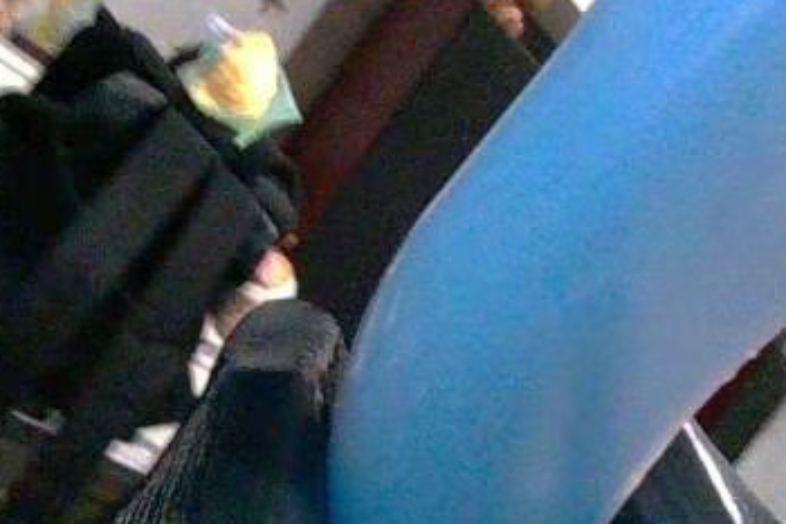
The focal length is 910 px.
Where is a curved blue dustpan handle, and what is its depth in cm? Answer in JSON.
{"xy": [699, 205], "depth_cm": 5.8}
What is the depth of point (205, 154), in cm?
56.7
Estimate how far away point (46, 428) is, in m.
0.576
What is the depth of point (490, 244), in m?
0.061
